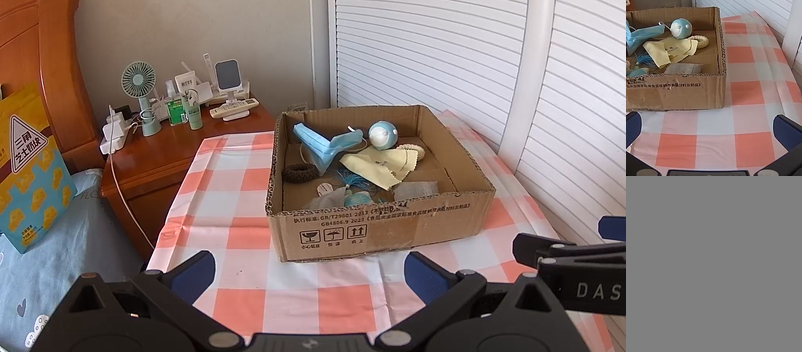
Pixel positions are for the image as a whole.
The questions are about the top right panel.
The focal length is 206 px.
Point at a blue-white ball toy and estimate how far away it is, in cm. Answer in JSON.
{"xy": [681, 27], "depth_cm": 43.9}
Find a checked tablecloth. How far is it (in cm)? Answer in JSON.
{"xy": [742, 126], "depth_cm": 30.5}
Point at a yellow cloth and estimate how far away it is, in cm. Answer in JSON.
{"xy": [671, 50], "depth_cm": 42.5}
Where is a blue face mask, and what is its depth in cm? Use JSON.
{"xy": [638, 38], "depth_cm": 40.0}
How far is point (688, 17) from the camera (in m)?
0.485
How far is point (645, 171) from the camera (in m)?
0.057
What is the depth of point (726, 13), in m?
0.807
